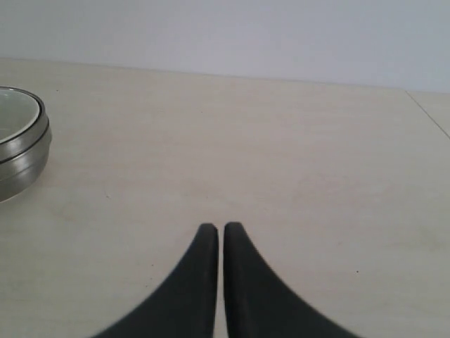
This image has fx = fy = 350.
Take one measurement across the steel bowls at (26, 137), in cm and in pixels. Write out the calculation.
Real size: about 10.6 cm
Endpoints: (26, 91), (26, 189)
Apparent size = 189 - 91 = 98 px
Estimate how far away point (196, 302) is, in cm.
7.1
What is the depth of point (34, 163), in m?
0.35
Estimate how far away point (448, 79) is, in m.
0.68
